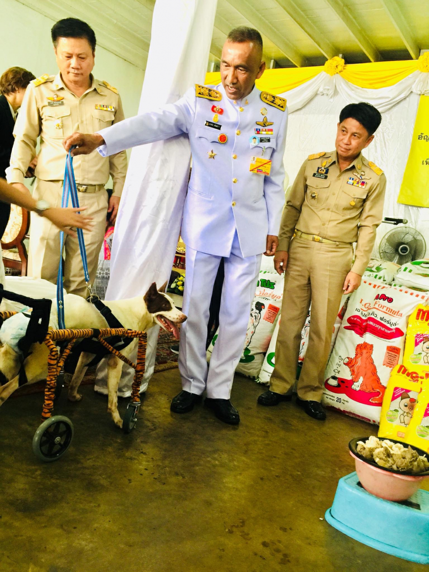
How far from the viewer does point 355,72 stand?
5.86 m

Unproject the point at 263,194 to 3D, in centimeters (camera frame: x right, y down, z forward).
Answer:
(26, -49, 253)

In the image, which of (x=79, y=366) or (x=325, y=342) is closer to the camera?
(x=79, y=366)

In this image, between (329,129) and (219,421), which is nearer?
(219,421)

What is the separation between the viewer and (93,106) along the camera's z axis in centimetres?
244

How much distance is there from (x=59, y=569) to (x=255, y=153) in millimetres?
1905

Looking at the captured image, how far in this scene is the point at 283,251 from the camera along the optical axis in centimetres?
296

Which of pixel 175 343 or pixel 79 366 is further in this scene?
pixel 175 343

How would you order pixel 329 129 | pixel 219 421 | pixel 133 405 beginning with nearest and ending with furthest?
pixel 133 405 < pixel 219 421 < pixel 329 129

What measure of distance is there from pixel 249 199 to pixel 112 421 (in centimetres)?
125

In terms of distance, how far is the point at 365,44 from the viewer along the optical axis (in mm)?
5941

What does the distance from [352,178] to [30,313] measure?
6.63ft

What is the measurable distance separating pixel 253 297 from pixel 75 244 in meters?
0.98

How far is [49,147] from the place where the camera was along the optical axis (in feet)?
7.86

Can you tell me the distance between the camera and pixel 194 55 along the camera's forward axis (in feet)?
7.86

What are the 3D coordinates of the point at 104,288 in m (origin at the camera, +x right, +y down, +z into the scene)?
(-0.95, 0.02, 4.12)

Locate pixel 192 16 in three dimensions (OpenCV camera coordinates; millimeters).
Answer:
(-107, -1321, 2318)

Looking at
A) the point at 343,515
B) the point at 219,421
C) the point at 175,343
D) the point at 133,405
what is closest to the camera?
the point at 343,515

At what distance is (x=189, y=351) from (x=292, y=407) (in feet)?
2.85

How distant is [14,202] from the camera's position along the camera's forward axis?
1.38 metres

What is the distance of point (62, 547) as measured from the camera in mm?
1299

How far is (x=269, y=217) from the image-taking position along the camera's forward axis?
2.53 meters

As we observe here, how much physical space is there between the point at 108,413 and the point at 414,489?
1328 millimetres
